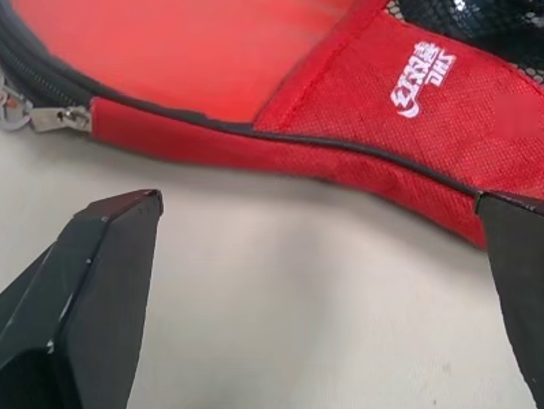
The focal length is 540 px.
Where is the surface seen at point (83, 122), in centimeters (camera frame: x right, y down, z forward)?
(-5.6, -2.5, 16.0)

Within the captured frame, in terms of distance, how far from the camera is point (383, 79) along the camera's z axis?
185 millimetres

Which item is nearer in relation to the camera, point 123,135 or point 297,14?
point 123,135

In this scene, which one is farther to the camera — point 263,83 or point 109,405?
point 263,83

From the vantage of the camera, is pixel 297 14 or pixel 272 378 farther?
pixel 297 14

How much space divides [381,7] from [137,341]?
0.17 m

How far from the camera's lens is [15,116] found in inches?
7.10

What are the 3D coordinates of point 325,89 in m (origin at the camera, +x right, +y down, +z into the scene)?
(0.018, -0.039, 0.182)

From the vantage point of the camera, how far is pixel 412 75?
0.610 ft

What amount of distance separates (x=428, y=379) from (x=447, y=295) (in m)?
0.03

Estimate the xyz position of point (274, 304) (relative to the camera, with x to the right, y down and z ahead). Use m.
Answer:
(0.001, 0.028, 0.157)

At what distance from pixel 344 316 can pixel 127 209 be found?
88 mm

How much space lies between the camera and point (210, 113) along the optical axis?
0.576ft

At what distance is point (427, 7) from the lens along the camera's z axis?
8.21 inches

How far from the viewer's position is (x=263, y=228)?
0.17 metres

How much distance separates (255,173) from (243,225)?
0.065ft

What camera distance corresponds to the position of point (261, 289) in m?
0.16

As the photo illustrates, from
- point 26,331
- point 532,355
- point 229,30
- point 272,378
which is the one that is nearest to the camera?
point 26,331

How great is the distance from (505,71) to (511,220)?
4.68 inches

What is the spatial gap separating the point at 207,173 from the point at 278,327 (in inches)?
2.18

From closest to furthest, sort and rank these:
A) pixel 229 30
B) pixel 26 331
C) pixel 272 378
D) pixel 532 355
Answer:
pixel 26 331 < pixel 532 355 < pixel 272 378 < pixel 229 30

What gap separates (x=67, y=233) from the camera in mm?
75

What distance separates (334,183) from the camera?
0.591ft
